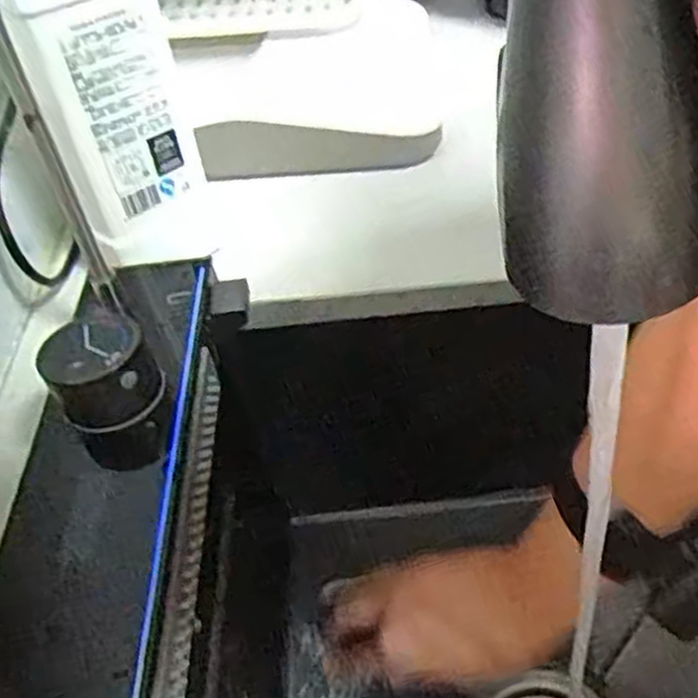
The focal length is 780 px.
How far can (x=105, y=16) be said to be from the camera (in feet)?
1.411

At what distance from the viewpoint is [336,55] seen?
1.851 feet

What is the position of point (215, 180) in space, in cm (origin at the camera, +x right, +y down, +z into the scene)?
(-10.2, -13.0, 62.2)

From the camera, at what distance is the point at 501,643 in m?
0.431

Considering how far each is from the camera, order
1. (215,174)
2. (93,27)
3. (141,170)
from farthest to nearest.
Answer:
(215,174)
(141,170)
(93,27)

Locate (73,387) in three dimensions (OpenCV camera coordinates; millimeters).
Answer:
(-127, 18, 379)

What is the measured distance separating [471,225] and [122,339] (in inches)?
11.59

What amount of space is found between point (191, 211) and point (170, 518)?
0.773 feet

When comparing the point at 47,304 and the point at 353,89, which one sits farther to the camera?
the point at 353,89

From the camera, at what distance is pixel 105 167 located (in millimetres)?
471

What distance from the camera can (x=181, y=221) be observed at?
1.721 ft

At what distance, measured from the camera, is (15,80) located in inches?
15.43

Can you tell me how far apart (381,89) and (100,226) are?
0.774ft

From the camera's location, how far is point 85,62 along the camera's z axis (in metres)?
0.436

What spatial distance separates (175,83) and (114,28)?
0.135 meters

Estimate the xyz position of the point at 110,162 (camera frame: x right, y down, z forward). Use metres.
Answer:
(-0.137, -0.108, 0.472)

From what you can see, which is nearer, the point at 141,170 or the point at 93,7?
the point at 93,7

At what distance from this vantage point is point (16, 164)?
0.503 metres

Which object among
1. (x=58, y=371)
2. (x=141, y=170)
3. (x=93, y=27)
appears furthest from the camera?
(x=141, y=170)

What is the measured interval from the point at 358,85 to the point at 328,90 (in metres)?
0.023

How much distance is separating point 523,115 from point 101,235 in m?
0.379

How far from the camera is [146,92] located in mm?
468

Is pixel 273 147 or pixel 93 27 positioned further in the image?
pixel 273 147
